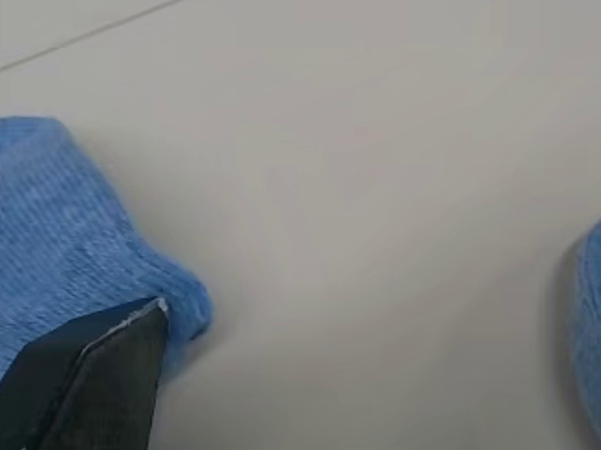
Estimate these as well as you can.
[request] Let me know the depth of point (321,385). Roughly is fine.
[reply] 4 inches
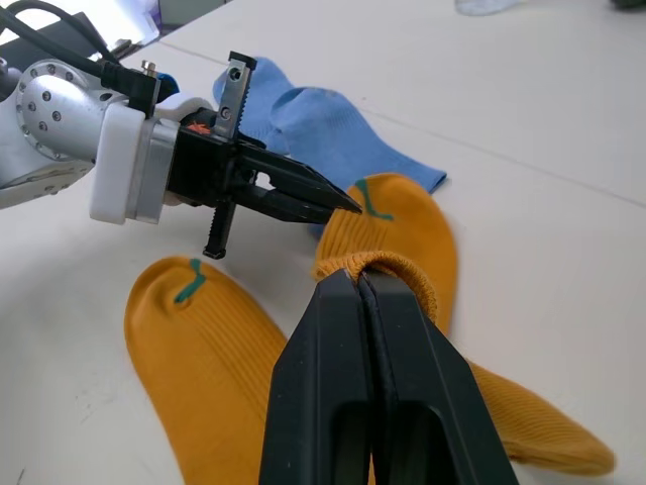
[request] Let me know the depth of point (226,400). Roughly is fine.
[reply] 8 inches
